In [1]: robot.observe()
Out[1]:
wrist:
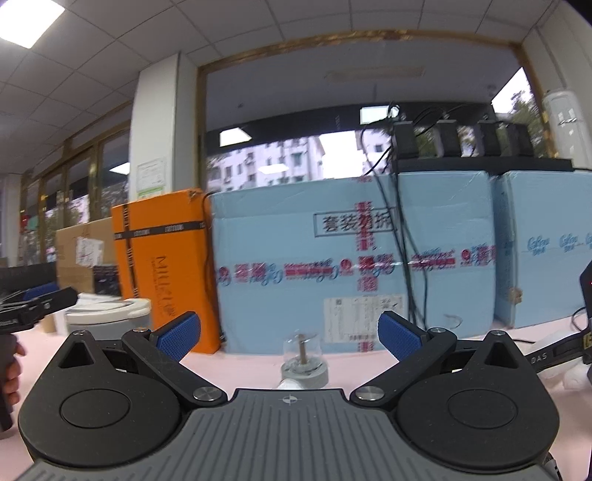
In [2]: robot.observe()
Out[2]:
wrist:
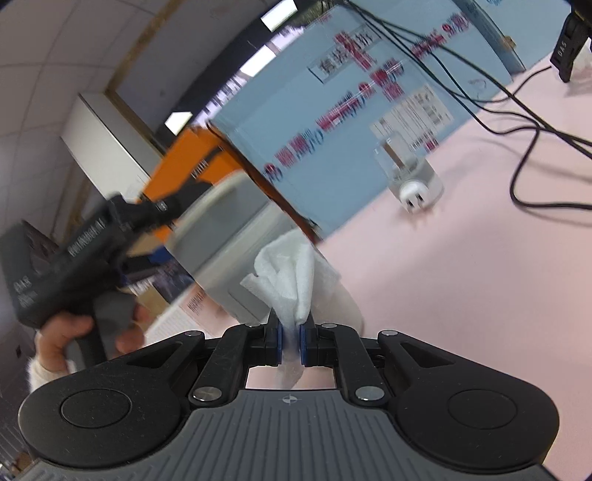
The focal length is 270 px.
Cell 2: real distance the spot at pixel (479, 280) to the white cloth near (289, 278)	0.13 m
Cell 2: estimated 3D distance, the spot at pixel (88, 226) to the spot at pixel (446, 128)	0.49 m
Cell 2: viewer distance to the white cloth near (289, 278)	0.13 m
